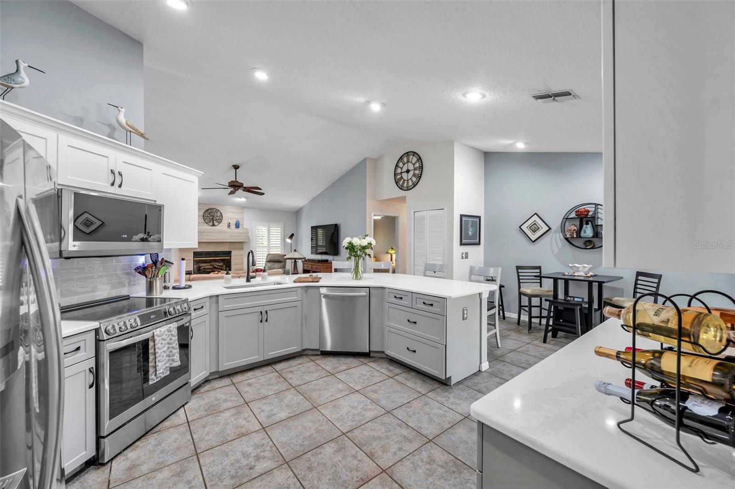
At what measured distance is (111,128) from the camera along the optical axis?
2.54 meters

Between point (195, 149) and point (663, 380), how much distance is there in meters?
6.44

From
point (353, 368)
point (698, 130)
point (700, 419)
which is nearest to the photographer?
point (698, 130)

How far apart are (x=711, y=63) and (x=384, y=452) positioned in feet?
7.31

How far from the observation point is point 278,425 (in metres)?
2.21

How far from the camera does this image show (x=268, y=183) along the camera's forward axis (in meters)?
7.38

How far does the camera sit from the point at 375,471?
5.82 ft

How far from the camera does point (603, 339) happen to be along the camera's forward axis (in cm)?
147

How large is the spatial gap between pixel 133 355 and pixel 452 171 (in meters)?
4.70

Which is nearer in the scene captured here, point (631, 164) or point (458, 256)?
point (631, 164)

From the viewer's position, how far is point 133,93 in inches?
108

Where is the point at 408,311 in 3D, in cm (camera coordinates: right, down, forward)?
(42, 68, 308)

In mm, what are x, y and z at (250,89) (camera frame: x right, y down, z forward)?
(-1491, -1967, 3816)

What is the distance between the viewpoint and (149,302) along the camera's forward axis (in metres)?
2.33

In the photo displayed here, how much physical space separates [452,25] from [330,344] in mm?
3186

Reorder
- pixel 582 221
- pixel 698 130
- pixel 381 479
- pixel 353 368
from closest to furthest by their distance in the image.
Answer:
pixel 698 130 → pixel 381 479 → pixel 353 368 → pixel 582 221

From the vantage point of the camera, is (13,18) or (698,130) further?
(13,18)

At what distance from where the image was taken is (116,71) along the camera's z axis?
103 inches

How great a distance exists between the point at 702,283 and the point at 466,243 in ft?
9.42

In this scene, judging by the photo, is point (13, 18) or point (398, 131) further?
point (398, 131)

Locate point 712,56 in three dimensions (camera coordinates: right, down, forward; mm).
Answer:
(557, -303, 485)

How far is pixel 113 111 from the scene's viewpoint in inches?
101

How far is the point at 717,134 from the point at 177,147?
6404 millimetres
